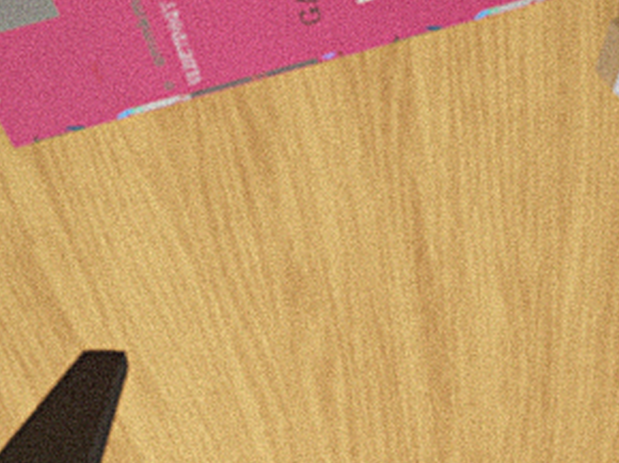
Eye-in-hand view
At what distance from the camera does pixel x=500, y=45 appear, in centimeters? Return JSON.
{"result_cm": 37.1}
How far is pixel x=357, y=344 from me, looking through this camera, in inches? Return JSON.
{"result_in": 18.1}
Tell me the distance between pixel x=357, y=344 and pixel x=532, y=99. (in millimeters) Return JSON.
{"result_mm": 155}
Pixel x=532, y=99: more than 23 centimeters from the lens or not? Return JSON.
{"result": true}
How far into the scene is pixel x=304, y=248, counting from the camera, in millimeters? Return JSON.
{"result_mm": 418}
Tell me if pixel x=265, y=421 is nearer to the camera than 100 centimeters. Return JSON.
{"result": true}
